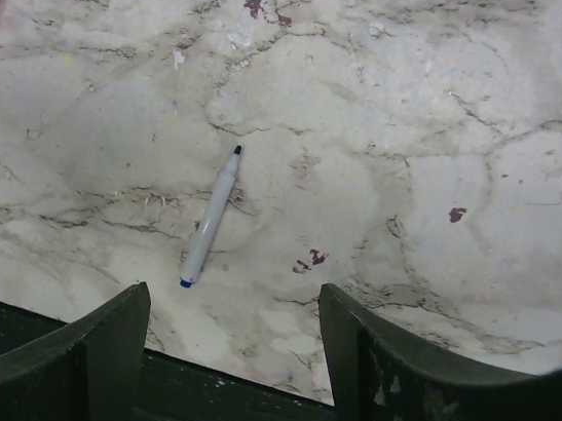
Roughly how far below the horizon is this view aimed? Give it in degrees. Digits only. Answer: 78
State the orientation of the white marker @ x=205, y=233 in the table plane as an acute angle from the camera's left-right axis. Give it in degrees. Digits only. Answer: 66
